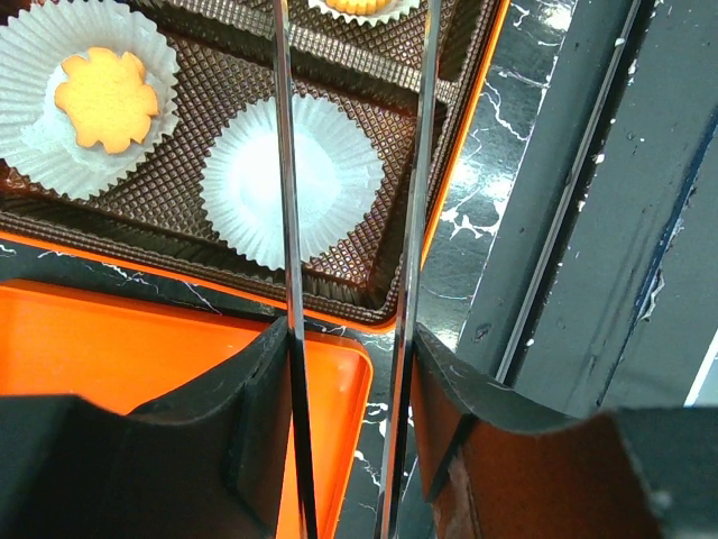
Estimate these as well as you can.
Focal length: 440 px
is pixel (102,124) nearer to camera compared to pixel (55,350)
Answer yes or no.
yes
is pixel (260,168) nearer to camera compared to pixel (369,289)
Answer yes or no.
yes
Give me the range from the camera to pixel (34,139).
about 18.9 centimeters
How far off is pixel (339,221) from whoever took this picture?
about 20.7 centimeters
